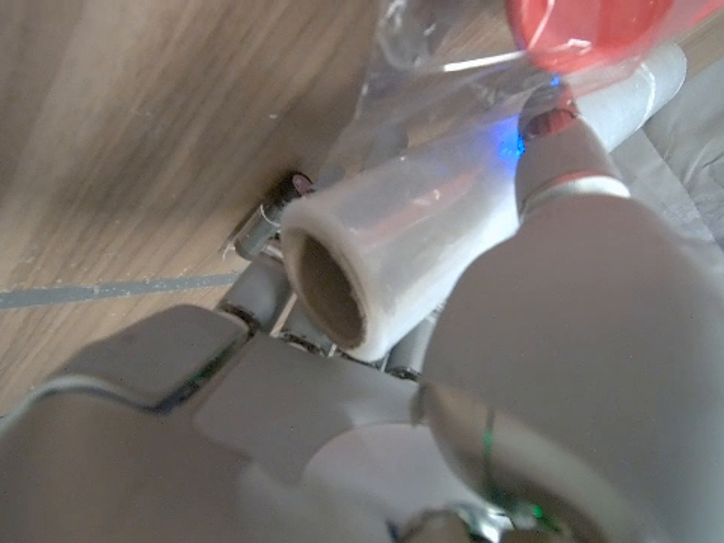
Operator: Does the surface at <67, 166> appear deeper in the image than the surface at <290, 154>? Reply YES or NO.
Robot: NO
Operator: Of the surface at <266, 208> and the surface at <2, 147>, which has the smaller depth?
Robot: the surface at <2, 147>
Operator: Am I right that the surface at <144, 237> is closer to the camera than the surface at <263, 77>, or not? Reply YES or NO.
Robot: NO
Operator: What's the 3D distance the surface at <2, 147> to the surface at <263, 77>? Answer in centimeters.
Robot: 7.9 cm
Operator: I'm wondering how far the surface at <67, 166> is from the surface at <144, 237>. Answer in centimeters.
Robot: 5.7 cm
